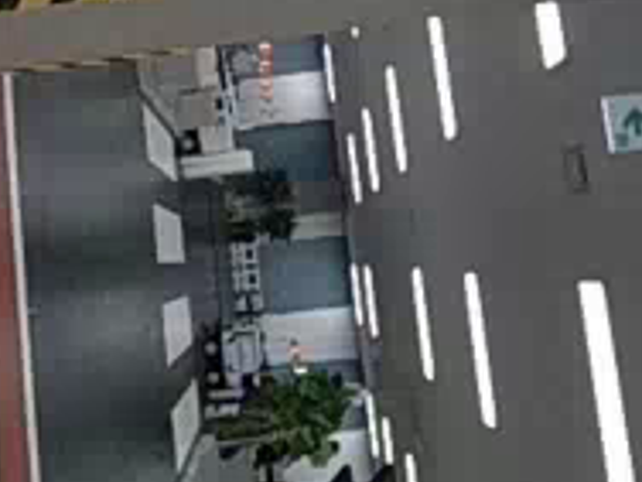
Of the spot at (360, 288) and the spot at (162, 370), is the latter farther from the camera?
Options: No | Yes
Answer:
No
So which is further, the spot at (271, 66) or the spot at (302, 18)?
Options: the spot at (271, 66) | the spot at (302, 18)
Answer:
the spot at (271, 66)
Which is farther out, the spot at (131, 179) or the spot at (240, 309)?
Options: the spot at (131, 179) | the spot at (240, 309)
Answer:
the spot at (240, 309)
Estimate how far from the lens the spot at (565, 295) is.
Options: 4.58 m | 7.09 m
Answer:
4.58 m
